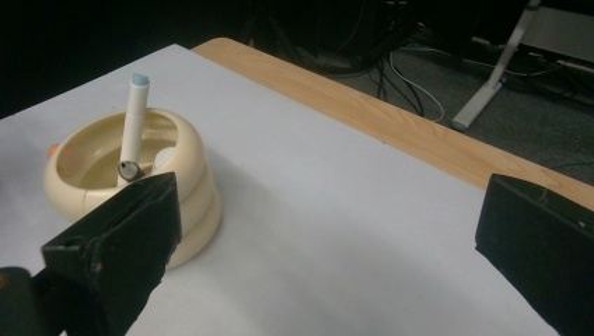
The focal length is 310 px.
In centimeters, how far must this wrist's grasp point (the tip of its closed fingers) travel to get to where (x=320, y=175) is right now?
20.0

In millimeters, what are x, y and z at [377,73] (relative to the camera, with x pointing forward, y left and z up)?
(1613, -429, 499)

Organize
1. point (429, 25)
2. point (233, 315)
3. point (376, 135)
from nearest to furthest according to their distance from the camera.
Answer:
point (233, 315)
point (376, 135)
point (429, 25)

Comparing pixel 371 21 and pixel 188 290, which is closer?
pixel 188 290

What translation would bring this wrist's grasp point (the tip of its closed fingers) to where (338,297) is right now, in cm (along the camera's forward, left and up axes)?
(11.7, -2.3, -9.2)

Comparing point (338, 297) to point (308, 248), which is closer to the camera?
point (338, 297)

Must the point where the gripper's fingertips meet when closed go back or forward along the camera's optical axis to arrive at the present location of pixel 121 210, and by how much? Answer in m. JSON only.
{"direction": "back", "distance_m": 0.048}

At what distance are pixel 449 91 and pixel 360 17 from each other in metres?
0.568

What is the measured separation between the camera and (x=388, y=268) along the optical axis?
0.245 meters

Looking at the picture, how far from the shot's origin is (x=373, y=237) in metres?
0.264

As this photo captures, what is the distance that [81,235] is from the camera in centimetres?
5.6

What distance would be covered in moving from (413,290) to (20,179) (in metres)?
0.396

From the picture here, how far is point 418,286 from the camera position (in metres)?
0.234

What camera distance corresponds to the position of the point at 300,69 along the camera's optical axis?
1.612 feet

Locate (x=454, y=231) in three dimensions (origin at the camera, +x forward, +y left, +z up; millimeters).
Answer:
(266, -138, -56)

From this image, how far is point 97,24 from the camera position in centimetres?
108.8

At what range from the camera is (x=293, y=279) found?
24.0cm

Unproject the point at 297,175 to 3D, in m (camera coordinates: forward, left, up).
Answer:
(0.312, -0.001, -0.008)

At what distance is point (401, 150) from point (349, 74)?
1.343 m

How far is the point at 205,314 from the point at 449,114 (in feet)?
4.669

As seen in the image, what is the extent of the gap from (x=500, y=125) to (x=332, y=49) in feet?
2.696

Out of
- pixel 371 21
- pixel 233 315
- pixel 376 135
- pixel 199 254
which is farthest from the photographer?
pixel 371 21

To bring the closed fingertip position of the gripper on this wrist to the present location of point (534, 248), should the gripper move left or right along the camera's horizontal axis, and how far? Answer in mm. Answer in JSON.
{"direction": "right", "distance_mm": 47}

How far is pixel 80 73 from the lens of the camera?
1.127m

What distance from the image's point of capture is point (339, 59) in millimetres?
1657

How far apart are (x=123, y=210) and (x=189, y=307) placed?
0.631 feet
